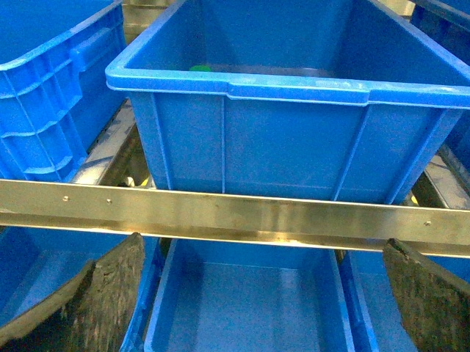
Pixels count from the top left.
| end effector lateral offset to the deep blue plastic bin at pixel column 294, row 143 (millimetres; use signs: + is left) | -55 |
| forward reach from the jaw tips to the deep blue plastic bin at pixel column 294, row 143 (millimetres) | 214 |
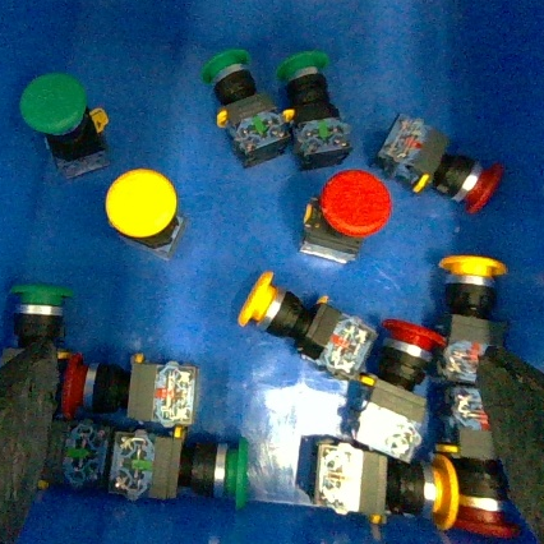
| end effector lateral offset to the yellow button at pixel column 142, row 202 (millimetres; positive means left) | +47 |
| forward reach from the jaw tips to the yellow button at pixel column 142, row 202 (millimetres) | 169 |
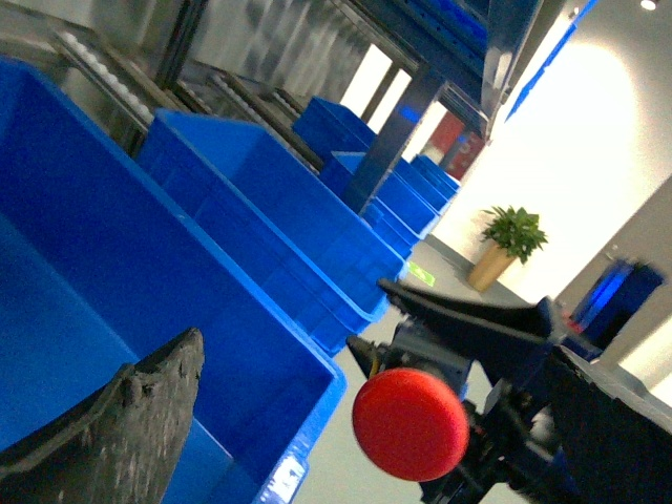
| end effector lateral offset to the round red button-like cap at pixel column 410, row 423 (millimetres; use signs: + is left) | -22 |
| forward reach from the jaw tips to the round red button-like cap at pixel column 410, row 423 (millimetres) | 37 |
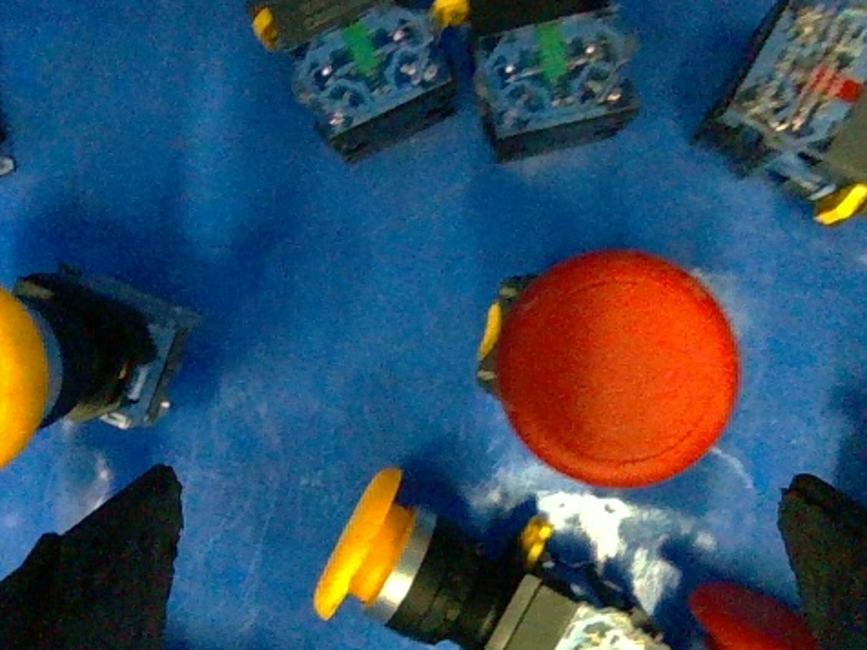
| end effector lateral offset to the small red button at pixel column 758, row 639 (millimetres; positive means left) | -67 |
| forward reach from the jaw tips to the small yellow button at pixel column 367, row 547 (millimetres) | 39 |
